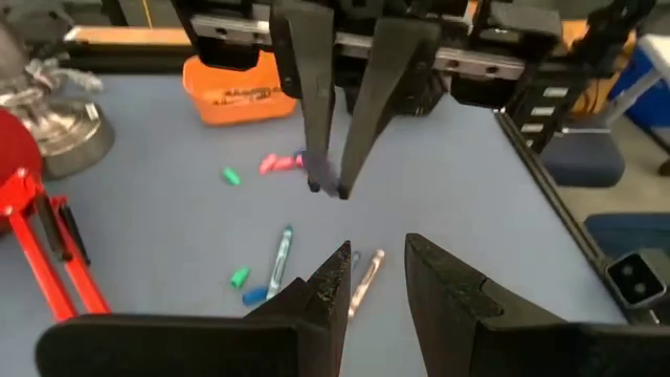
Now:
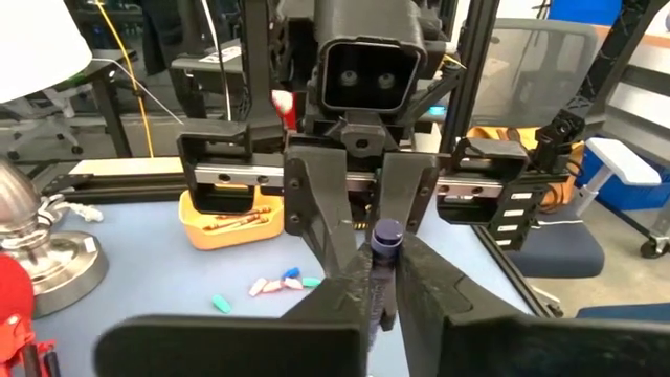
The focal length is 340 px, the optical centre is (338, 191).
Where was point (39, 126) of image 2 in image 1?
[28, 1]
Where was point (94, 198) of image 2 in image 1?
[93, 67]
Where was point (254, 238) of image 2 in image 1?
[265, 115]
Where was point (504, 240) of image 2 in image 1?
[526, 140]
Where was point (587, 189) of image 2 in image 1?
[624, 96]
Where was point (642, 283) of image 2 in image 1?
[654, 197]
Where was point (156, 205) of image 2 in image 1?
[159, 78]
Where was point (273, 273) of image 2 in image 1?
[285, 151]
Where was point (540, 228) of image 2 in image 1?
[563, 137]
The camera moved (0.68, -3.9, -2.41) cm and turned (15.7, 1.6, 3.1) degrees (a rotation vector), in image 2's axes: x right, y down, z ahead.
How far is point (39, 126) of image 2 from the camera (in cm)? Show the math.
In image 1: (28, 1)
Lens distortion: small
With the camera's turn undone = (28, 1) rotated by (-15.7, -1.6, -3.1) degrees = (35, 122)
Shift in x = 35 - 39 = -4 px, too small to triangulate
Depth ≈ 257.1 cm
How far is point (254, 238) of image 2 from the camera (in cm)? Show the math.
In image 1: (265, 115)
Lens distortion: small
With the camera's turn undone = (265, 115) rotated by (-15.7, -1.6, -3.1) degrees = (255, 213)
Shift in y = 213 - 238 = -25 px
Pixels from centre = 213 - 191 = 22 px
Depth = (focal length × move down - pixels from centre × move ahead) / shift = (340 × (-3.9) - 22 × (-2.41)) / (-25) = (-1326 - (-53.02)) / (-25) = -1272.98 / (-25) = 50.9 cm
